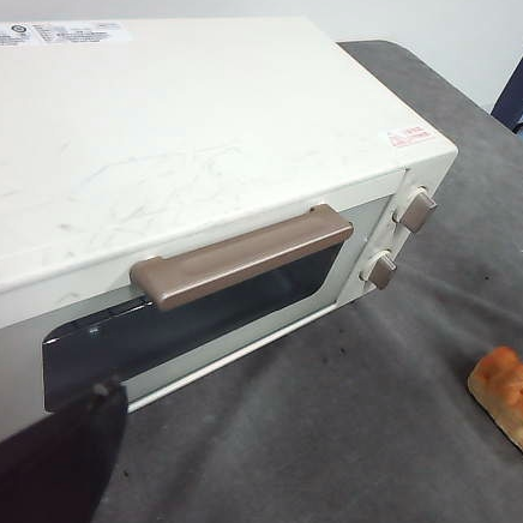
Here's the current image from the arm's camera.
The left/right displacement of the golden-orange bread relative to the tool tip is 159 millimeters to the right.
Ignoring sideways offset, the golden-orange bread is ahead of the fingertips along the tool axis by 335 millimeters.
